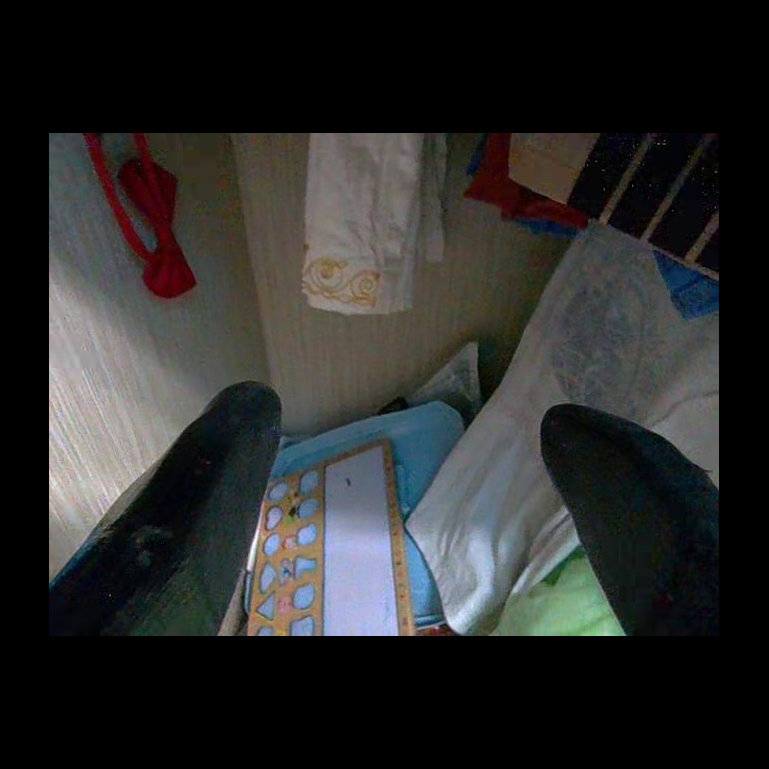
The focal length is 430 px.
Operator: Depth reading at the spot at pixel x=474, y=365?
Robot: 58.0 centimeters
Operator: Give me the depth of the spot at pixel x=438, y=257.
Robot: 52.3 centimeters
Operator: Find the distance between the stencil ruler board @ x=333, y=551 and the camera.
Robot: 49.7 centimeters
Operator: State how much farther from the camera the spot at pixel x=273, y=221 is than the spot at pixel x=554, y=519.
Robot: 17.8 centimeters
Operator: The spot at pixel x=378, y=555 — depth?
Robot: 46.8 centimeters
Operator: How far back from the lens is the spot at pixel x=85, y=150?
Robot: 26.5 centimeters
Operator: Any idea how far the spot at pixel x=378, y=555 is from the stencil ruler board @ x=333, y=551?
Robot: 6.1 centimeters
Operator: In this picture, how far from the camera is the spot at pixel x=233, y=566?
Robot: 7.4 centimeters
